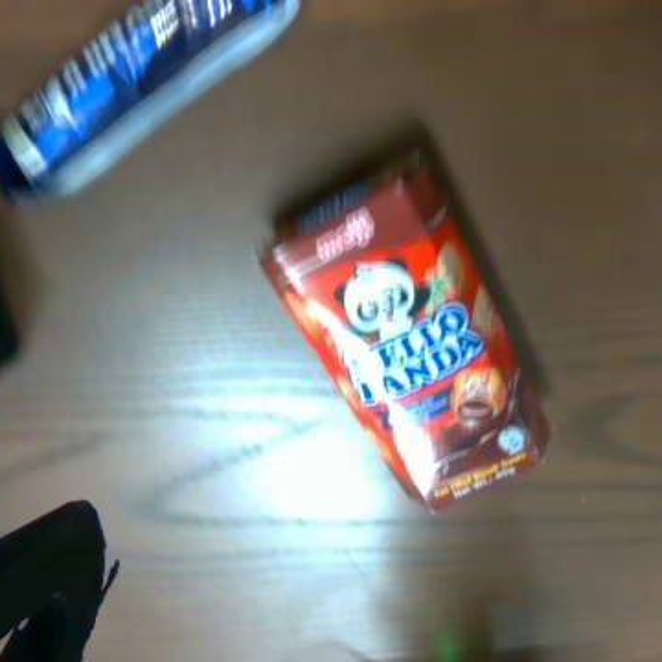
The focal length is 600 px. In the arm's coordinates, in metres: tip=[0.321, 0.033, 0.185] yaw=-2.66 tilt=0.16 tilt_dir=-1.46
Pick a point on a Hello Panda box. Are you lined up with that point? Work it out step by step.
Hello Panda box: pixel (372, 269)
Going straight down, the gripper lands at: (364, 307)
Error right in the image ≈ 0.003 m
Error up in the image ≈ 0.016 m
Image right, in the arm's axes = (cos(yaw), sin(yaw)) = (cos(-2.66), sin(-2.66)) = (-0.886, -0.463)
Image up, in the arm's axes = (-sin(yaw), cos(yaw)) = (0.463, -0.886)
Move = error right × image right + error up × image up = 0.003 × (-0.886, -0.463) + 0.016 × (0.463, -0.886) = (0.005, -0.016) m
Target = tip + move = (0.321, 0.033) + (0.005, -0.016) = (0.326, 0.017) m
Length of the move = √(0.005² + (-0.016)²) = 0.017 m
Lined up (within 0.02 m)? 0.017 < 0.02, so yes
